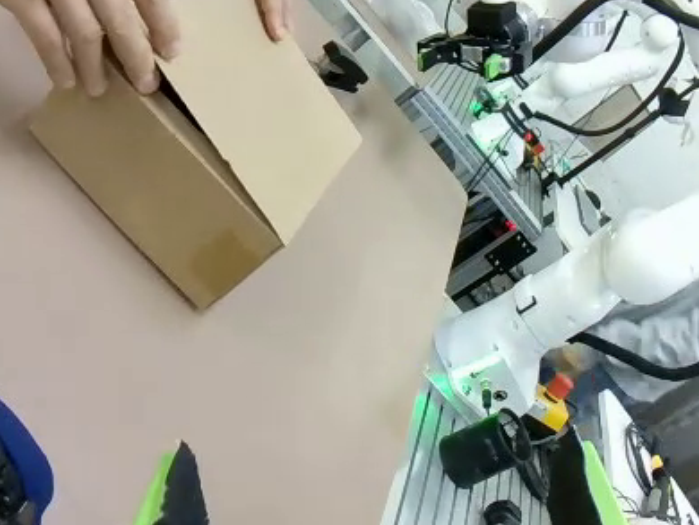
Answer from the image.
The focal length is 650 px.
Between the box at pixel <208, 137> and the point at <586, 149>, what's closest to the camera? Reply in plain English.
Going with the box at pixel <208, 137>.
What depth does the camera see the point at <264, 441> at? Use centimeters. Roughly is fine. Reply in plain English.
Roughly 43 cm.
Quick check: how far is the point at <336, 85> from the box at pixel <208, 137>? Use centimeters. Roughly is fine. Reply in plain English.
That's roughly 52 cm.
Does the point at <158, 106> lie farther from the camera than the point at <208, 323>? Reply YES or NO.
NO.
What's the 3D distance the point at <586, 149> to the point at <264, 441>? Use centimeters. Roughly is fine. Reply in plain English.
Approximately 248 cm.
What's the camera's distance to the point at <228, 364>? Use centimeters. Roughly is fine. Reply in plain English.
Approximately 44 cm.
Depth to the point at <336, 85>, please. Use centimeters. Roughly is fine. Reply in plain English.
Roughly 88 cm from the viewpoint.
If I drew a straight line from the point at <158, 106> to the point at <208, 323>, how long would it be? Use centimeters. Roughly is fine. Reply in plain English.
Estimated: 16 cm.
